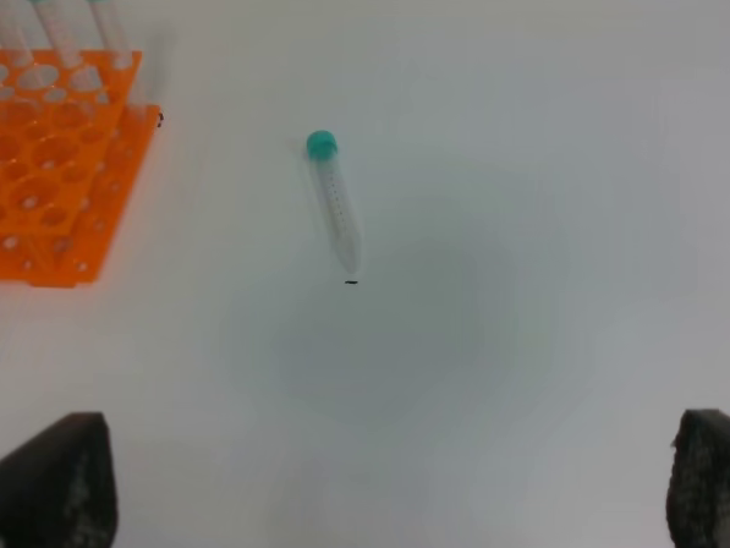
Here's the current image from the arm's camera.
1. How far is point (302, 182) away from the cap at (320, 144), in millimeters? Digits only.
31
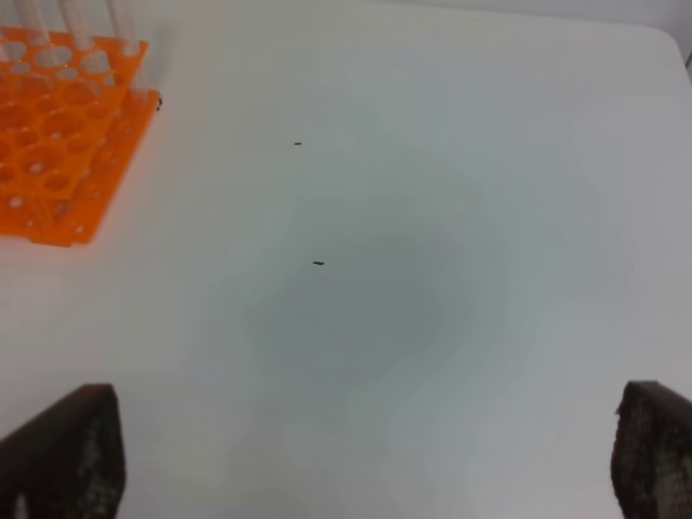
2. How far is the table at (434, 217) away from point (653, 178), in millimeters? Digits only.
182
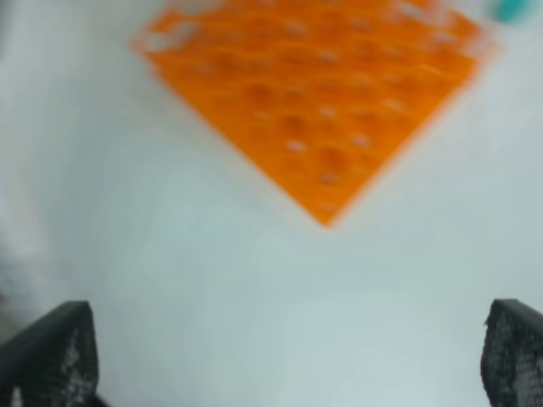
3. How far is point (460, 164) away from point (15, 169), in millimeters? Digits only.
343
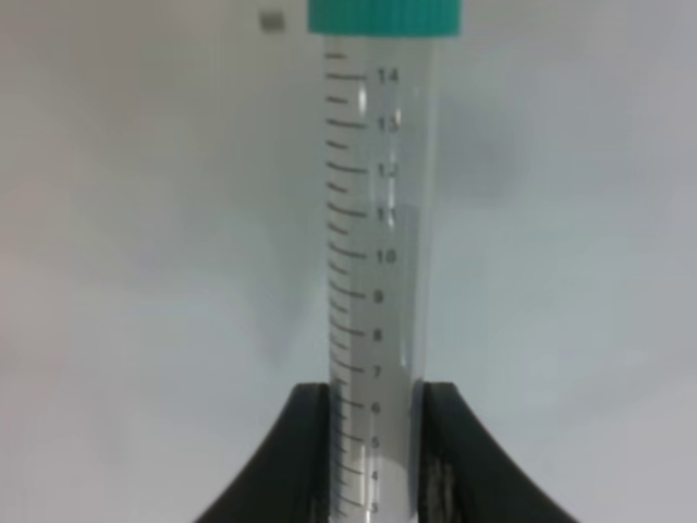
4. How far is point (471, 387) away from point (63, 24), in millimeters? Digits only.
130
